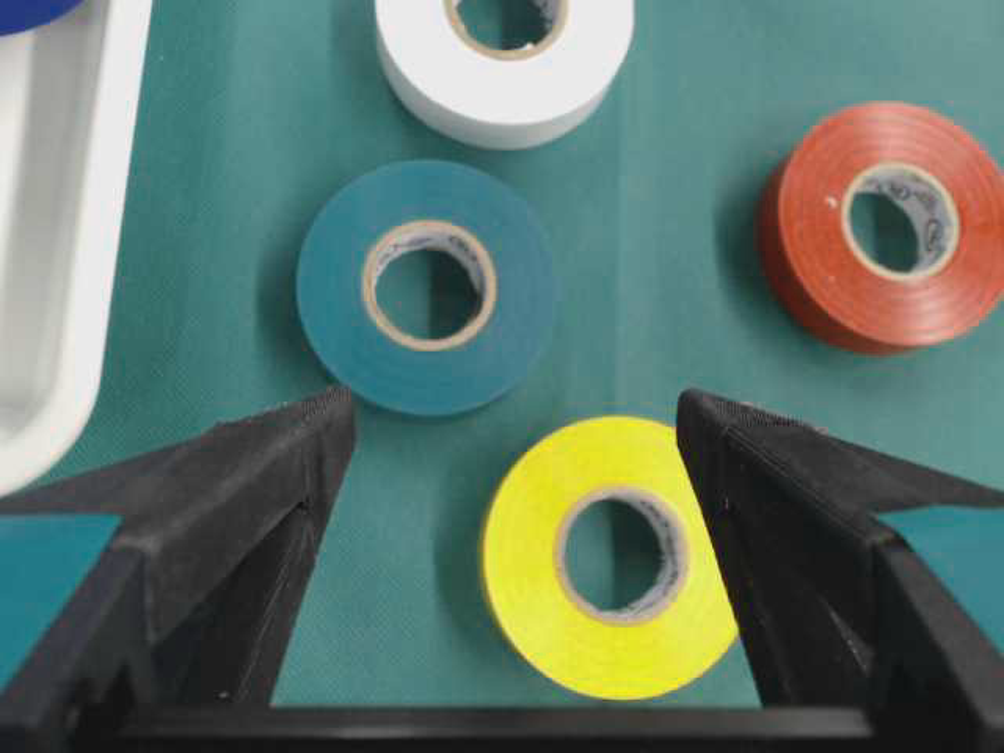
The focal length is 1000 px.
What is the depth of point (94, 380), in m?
0.239
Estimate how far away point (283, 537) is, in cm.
14.1
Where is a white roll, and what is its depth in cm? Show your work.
Pixel: (490, 98)
Edges: (386, 74), (615, 74)
Apparent size = 615 - 386 = 229 px
Real size ≈ 6.6 cm
Distance = focal length * real size / apparent size = 1000 * 6.6 / 229 = 28.8 cm
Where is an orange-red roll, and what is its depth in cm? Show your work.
Pixel: (904, 152)
Edges: (882, 102), (882, 353)
Apparent size = 353 - 102 = 251 px
Real size ≈ 7.6 cm
Distance = focal length * real size / apparent size = 1000 * 7.6 / 251 = 30.3 cm
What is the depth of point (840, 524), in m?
0.103
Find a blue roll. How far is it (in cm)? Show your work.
Pixel: (405, 207)
Edges: (298, 289), (554, 289)
Apparent size = 554 - 298 = 256 px
Real size ≈ 7.0 cm
Distance = focal length * real size / apparent size = 1000 * 7.0 / 256 = 27.3 cm
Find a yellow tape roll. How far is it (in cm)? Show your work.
Pixel: (639, 651)
Edges: (553, 433), (642, 698)
Apparent size = sqrt((642 - 553)^2 + (698 - 433)^2) = 280 px
Real size ≈ 7.2 cm
Distance = focal length * real size / apparent size = 1000 * 7.2 / 280 = 25.7 cm
